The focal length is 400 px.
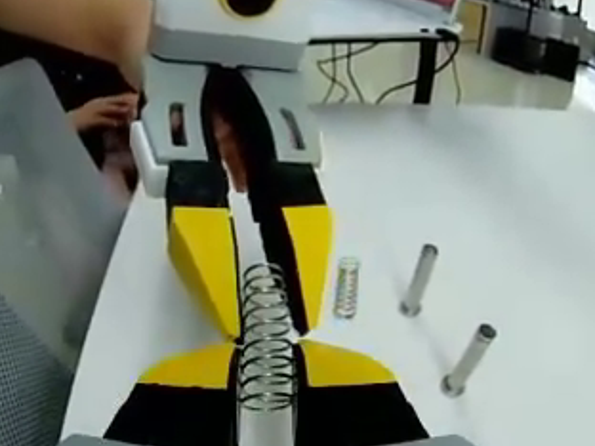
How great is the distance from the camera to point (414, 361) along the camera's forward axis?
9.88 inches

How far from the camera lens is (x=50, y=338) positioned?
0.23m

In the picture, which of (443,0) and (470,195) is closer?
(470,195)

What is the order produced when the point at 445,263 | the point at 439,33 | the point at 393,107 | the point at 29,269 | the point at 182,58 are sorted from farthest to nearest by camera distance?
the point at 393,107
the point at 439,33
the point at 445,263
the point at 29,269
the point at 182,58

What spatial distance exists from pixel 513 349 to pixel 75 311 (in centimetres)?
32.1

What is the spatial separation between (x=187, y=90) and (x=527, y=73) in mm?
5058

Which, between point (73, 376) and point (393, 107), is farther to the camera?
point (393, 107)

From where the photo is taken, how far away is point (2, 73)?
233mm

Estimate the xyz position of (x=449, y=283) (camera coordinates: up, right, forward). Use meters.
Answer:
(-0.051, 0.123, 0.312)

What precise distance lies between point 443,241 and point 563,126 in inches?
19.89

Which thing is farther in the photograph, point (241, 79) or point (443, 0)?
point (443, 0)

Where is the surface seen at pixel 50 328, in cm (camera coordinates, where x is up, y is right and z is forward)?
(-7.9, -16.6, 23.6)

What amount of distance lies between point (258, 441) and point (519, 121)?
2.212 feet

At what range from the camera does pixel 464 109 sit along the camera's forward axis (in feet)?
2.18

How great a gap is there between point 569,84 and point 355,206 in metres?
5.02

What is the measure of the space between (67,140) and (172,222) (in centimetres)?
23.4

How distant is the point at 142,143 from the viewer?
154 millimetres

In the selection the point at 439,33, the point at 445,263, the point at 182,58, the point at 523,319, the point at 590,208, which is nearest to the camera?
the point at 182,58

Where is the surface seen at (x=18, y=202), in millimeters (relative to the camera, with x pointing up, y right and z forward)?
(8, -197, 238)

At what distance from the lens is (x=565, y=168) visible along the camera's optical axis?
49.4 centimetres

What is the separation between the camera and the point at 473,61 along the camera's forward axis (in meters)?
4.17

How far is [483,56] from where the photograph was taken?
428.1 cm

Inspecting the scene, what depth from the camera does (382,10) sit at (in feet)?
1.82
